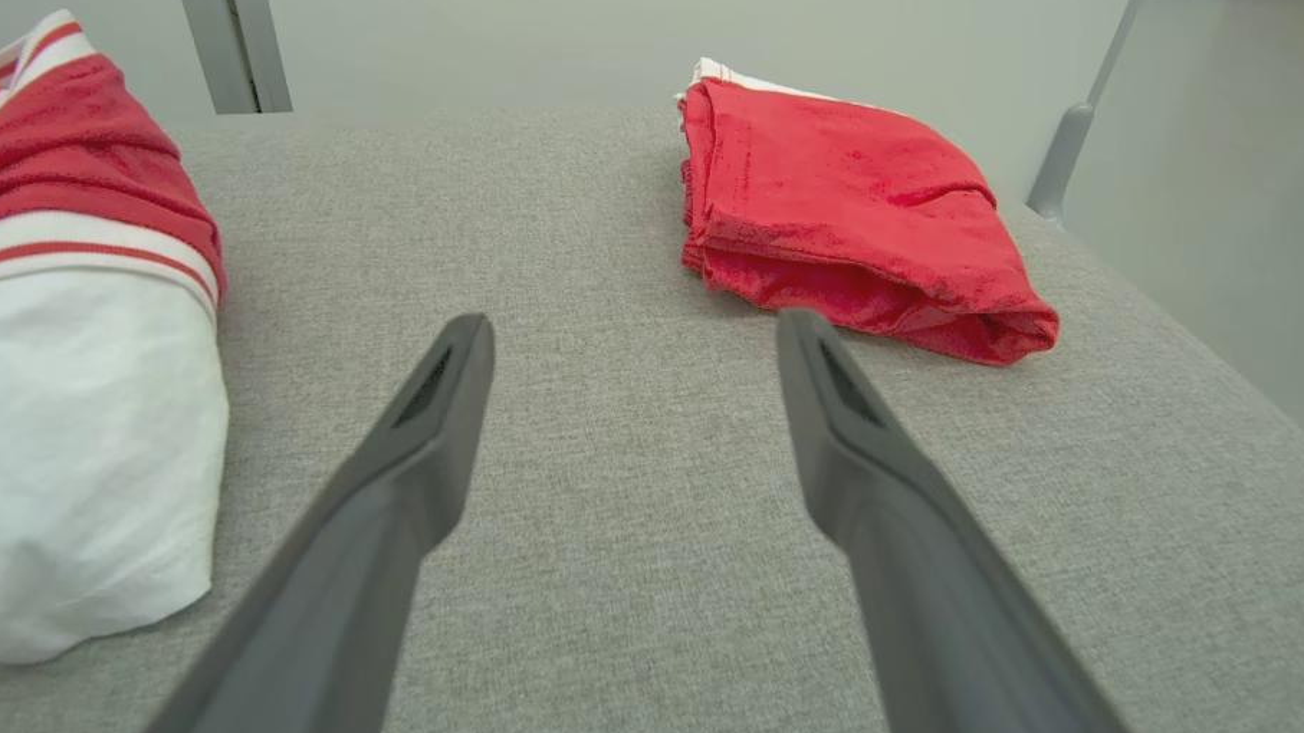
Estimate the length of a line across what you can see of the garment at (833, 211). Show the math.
True size ≈ 13.9 cm
Edges: (682, 168), (1021, 265)
Size in the image = √((1021 - 682)² + (265 - 168)²) = 353 px
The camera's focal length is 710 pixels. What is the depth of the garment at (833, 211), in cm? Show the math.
Depth = focal length × true size / size in the image = 710 × 13.9 / 353 = 28.0 cm
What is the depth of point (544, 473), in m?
0.223
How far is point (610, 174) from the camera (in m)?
0.381
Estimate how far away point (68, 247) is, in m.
0.184
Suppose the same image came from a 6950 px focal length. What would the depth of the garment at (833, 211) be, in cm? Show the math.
Depth = focal length × true size / size in the image = 6950 × 13.9 / 353 = 273.7 cm
